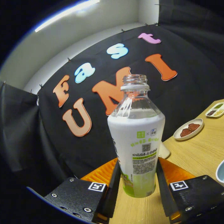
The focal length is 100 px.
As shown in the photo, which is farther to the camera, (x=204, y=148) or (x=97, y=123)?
(x=97, y=123)

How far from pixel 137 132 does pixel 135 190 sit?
108 millimetres

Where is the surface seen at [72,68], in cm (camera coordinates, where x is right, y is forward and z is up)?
(-46.1, 94.9, 53.1)

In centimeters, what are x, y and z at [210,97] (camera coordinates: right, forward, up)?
(71.2, 48.8, 14.1)

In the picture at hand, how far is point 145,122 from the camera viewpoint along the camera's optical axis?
77 mm

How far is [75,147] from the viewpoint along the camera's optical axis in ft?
2.549

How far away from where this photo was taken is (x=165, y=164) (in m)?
0.095

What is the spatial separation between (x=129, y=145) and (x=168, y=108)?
0.609 meters

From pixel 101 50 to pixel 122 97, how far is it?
2.190 feet

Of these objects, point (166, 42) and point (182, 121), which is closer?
point (182, 121)

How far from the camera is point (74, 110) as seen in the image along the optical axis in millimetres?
813

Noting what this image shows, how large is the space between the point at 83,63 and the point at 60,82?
336 millimetres

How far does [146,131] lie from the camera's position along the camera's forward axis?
0.078 metres

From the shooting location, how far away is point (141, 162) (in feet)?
0.283

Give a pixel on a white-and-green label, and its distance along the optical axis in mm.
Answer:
[137, 140], 81 mm

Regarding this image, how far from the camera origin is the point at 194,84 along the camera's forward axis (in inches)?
21.30

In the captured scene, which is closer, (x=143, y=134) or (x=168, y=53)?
(x=143, y=134)

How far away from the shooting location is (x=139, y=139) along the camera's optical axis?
3.16 inches
